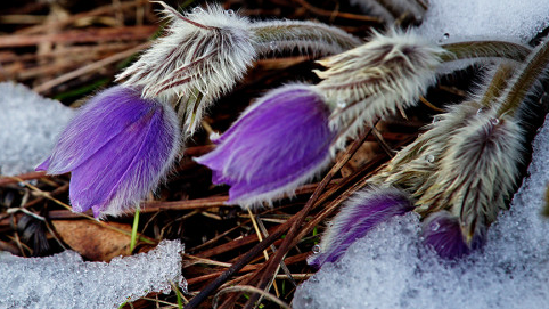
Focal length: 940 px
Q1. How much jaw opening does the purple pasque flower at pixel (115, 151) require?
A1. about 0.031 m

